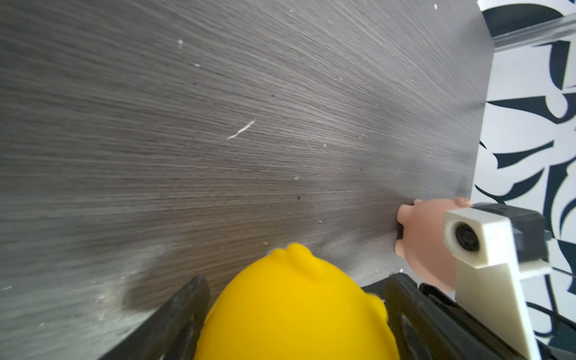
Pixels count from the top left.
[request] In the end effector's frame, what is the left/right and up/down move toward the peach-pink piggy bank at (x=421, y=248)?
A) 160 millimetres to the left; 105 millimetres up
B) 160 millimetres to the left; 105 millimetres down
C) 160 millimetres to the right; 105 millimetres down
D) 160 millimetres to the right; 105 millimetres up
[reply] C) 160 millimetres to the right; 105 millimetres down
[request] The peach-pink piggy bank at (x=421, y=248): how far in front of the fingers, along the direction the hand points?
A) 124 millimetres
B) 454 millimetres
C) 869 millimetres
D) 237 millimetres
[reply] A) 124 millimetres
